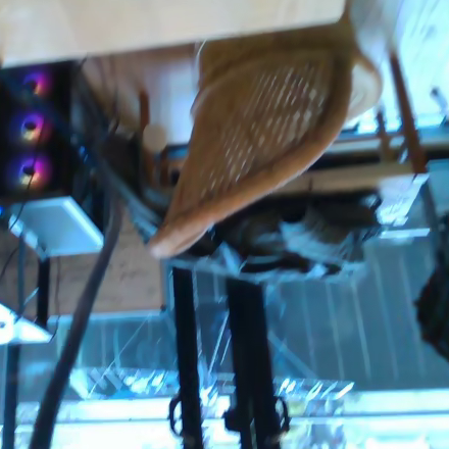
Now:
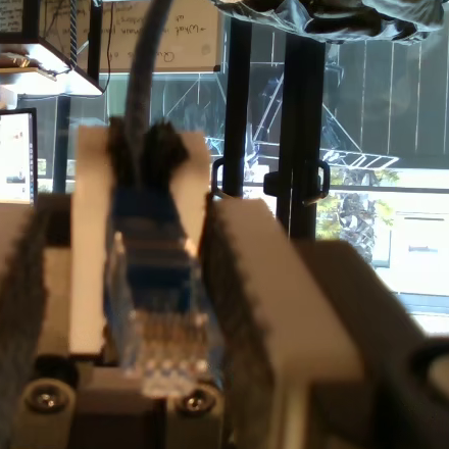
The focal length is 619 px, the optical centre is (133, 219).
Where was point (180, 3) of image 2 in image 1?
[122, 252]
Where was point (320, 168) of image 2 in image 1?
[278, 401]
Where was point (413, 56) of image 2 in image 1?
[347, 288]
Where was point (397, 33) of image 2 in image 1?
[324, 272]
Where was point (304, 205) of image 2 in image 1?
[268, 444]
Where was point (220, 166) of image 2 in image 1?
[178, 404]
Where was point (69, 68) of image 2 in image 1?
[18, 317]
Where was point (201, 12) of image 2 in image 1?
[143, 259]
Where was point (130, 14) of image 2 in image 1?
[77, 264]
